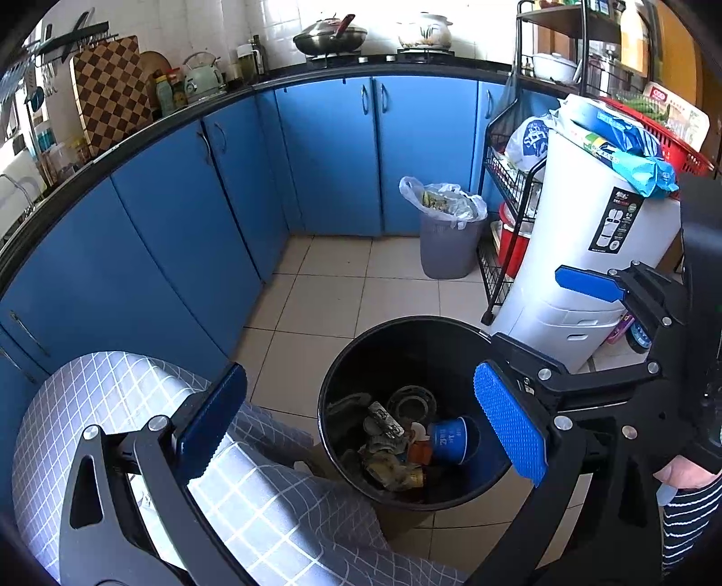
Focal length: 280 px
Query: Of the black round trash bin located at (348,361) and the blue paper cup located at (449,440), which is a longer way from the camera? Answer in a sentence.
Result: Given the black round trash bin located at (348,361) and the blue paper cup located at (449,440), the farther one from the lens is the blue paper cup.
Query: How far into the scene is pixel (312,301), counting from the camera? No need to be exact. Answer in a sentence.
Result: Measured from the camera, pixel (312,301) is 109 centimeters away.
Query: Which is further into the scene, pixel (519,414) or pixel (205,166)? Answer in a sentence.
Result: Of pixel (519,414) and pixel (205,166), the more distant from the viewpoint is pixel (205,166).
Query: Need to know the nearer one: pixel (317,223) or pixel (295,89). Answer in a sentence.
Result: Between pixel (317,223) and pixel (295,89), the one that comes first in depth is pixel (295,89).
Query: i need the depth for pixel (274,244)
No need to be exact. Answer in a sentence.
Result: The camera is separated from pixel (274,244) by 118 centimeters.
